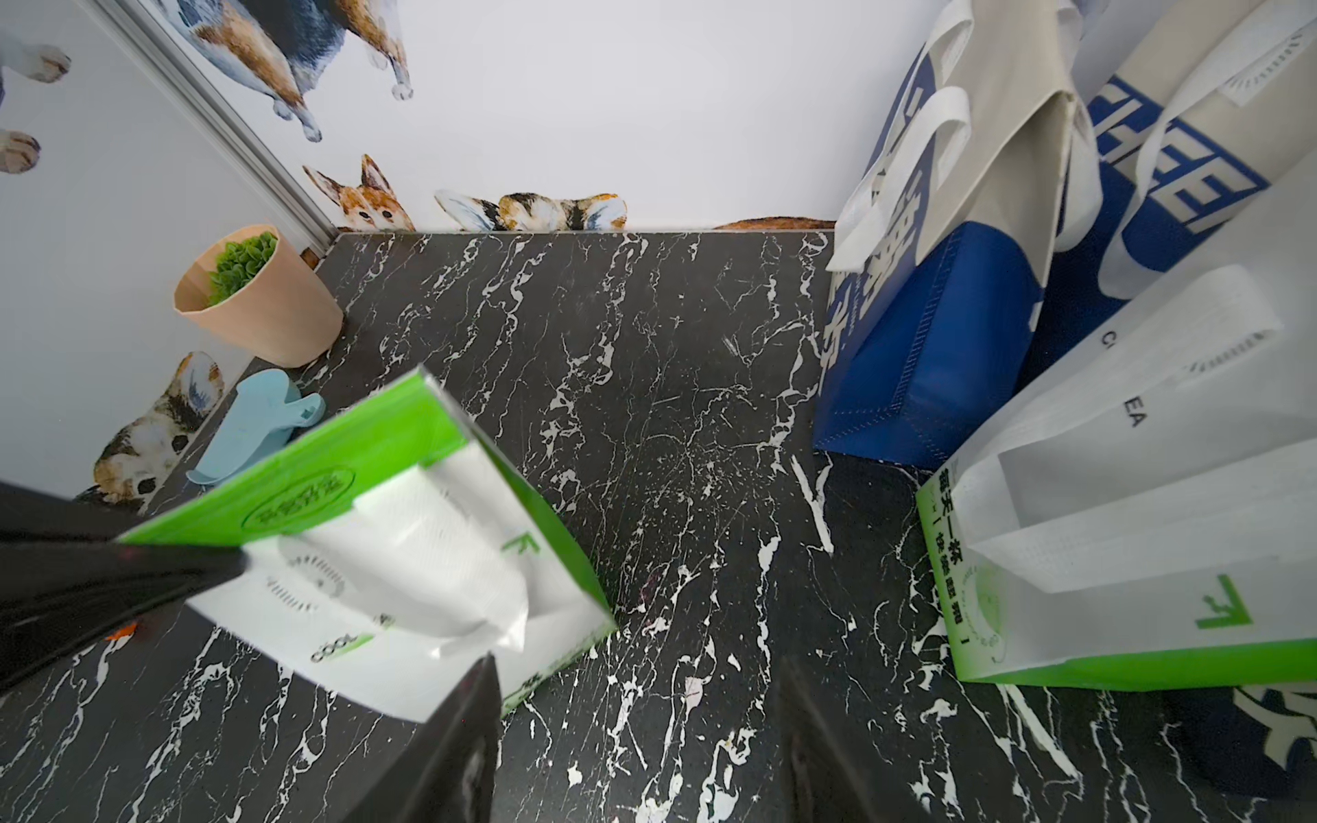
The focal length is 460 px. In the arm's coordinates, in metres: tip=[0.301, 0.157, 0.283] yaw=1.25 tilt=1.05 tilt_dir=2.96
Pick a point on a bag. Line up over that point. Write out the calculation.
Bag: pixel (1118, 516)
Spot straight below the gripper: (733, 717)
Offset right in the picture ≈ 0.152 m
Offset up in the picture ≈ 0.053 m
Picture right, in the arm's axes = (cos(yaw), sin(yaw)) = (cos(1.25), sin(1.25)) = (0.315, 0.949)
Picture up, in the arm's axes = (-sin(yaw), cos(yaw)) = (-0.949, 0.315)
Move = offset right × picture right + offset up × picture up = 0.152 × (0.315, 0.949) + 0.053 × (-0.949, 0.315) = (-0.002, 0.161) m
Target = tip + move = (0.301, 0.157) + (-0.002, 0.161) = (0.299, 0.318) m
Length of the move = √((-0.002)² + 0.161²) = 0.161 m
Lined up already (within 0.02 m)? 0.161 ≥ 0.02, so no
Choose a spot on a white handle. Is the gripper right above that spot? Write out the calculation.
White handle: pixel (944, 115)
Spot straight below the gripper: (733, 717)
Offset right in the picture ≈ 0.135 m
Offset up in the picture ≈ 0.216 m
Picture right, in the arm's axes = (cos(yaw), sin(yaw)) = (cos(1.25), sin(1.25)) = (0.315, 0.949)
Picture up, in the arm's axes = (-sin(yaw), cos(yaw)) = (-0.949, 0.315)
Move = offset right × picture right + offset up × picture up = 0.135 × (0.315, 0.949) + 0.216 × (-0.949, 0.315) = (-0.162, 0.196) m
Target = tip + move = (0.301, 0.157) + (-0.162, 0.196) = (0.139, 0.353) m
Length of the move = √((-0.162)² + 0.196²) = 0.254 m
Lined up (within 0.02 m)? 0.254 ≥ 0.02, so no
